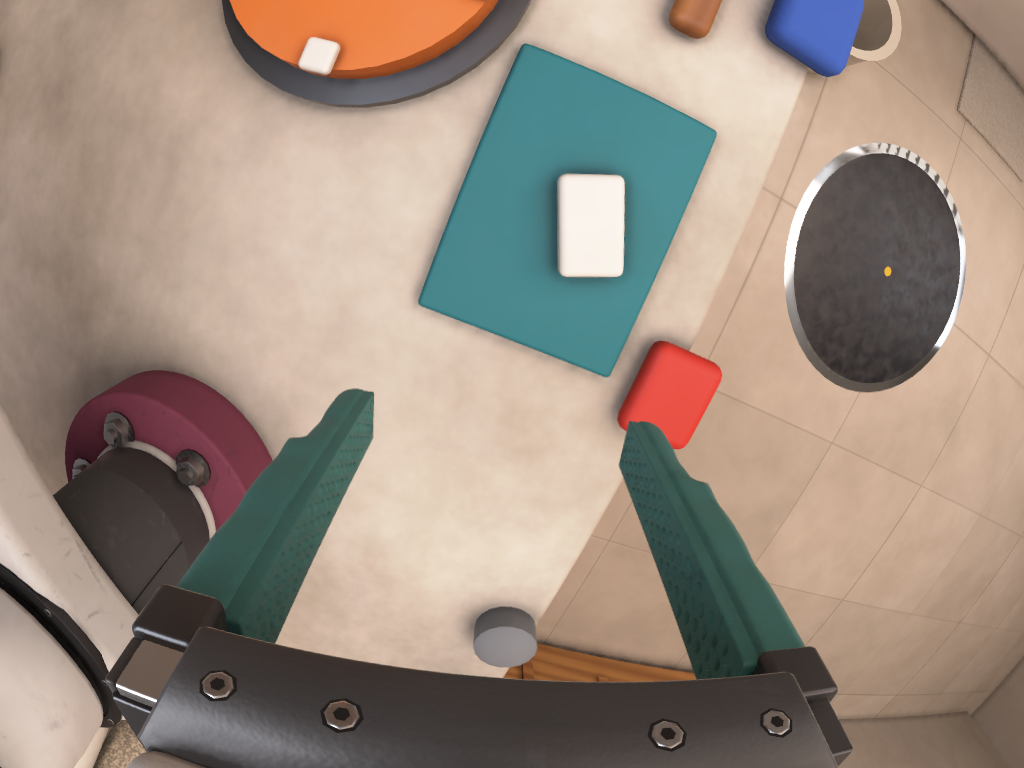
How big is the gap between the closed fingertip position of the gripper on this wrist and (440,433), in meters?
0.164

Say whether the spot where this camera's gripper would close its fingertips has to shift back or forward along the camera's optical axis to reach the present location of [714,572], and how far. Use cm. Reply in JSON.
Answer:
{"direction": "back", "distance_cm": 7.1}

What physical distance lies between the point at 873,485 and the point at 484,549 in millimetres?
1558

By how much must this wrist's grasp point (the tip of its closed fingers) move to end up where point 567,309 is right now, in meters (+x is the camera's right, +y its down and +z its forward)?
(0.035, -0.056, 0.125)

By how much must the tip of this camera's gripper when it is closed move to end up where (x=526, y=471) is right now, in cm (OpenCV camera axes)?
(1.3, 4.1, 16.8)

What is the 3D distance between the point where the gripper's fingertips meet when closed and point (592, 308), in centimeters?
14.6

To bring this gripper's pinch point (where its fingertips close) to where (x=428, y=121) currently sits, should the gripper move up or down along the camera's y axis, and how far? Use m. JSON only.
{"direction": "up", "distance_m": 0.159}

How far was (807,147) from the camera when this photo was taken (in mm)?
1052

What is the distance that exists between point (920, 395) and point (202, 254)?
1753mm

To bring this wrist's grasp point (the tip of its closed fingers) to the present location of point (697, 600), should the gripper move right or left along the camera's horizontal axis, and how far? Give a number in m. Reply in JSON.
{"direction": "right", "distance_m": 0.041}

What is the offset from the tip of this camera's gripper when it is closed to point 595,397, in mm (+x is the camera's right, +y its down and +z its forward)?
(55, -6, 151)

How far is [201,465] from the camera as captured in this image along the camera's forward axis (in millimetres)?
279

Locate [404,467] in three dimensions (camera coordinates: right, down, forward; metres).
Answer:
(-0.069, 0.054, 0.333)

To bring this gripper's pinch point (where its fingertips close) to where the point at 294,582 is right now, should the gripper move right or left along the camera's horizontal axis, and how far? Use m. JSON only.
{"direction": "left", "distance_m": 0.040}

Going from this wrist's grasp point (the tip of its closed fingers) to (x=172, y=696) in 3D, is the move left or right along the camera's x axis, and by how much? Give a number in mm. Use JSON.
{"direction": "left", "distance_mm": 34}

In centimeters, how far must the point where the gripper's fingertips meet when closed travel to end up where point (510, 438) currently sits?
16.1

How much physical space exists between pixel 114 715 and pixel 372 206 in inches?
12.16

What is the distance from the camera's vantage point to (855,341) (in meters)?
1.218

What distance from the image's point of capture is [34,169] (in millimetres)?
253

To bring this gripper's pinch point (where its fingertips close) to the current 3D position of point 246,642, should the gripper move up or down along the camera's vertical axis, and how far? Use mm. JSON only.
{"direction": "down", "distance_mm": 17}
